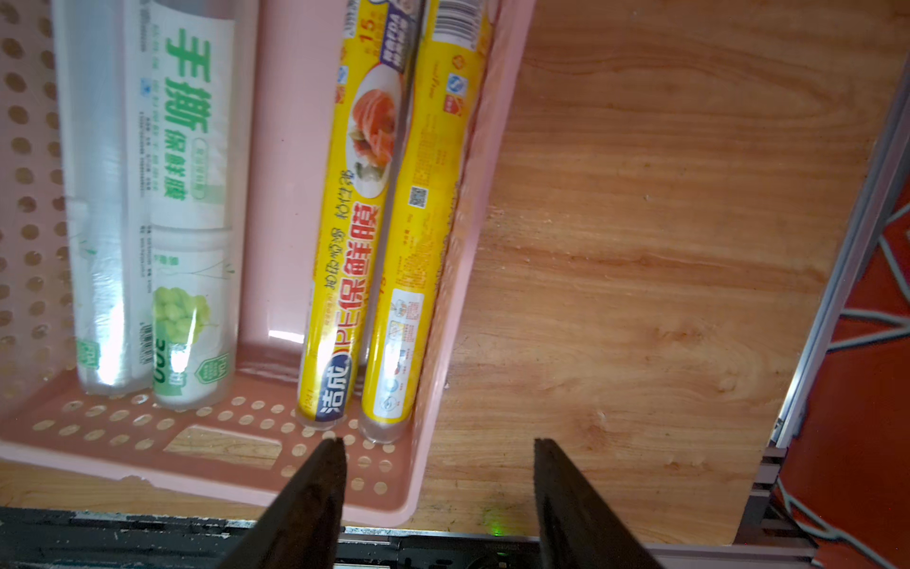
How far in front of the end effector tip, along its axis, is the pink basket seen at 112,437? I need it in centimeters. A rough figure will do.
7 centimeters
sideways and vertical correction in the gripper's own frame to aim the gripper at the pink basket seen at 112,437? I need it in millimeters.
208 millimeters to the left and 81 millimeters down
